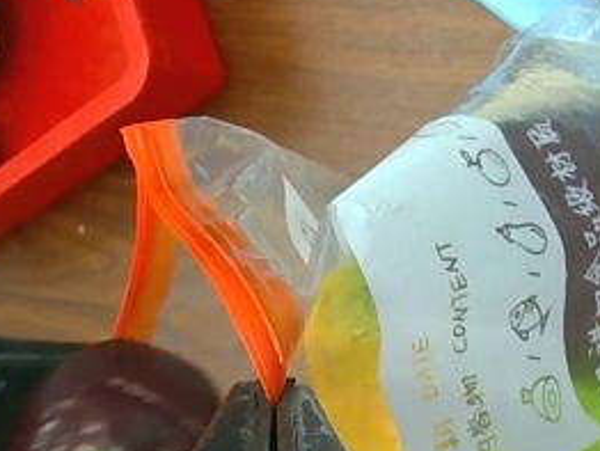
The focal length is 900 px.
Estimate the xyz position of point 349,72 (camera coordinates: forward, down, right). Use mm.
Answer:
(429, -71, 23)

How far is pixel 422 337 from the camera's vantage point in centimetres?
17.7

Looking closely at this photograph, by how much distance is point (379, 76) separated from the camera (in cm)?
42.0

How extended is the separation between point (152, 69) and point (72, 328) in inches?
8.38

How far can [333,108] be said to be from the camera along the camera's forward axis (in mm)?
434

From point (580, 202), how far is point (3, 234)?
45.4 cm

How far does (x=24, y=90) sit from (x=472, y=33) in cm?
29.3

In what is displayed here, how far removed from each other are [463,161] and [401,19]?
0.765 ft

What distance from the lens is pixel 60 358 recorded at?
0.692 ft

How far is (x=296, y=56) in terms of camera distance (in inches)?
17.55

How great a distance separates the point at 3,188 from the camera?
0.46m

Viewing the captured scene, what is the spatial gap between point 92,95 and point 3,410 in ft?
1.09

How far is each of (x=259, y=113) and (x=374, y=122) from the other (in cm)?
6.7

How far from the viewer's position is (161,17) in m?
0.43

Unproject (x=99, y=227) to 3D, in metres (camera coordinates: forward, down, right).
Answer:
(0.529, 0.002, -0.118)

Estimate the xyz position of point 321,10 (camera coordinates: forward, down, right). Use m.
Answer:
(0.437, -0.102, 0.010)

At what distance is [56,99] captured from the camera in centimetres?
54.0

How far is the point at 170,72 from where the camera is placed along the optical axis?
41.7cm
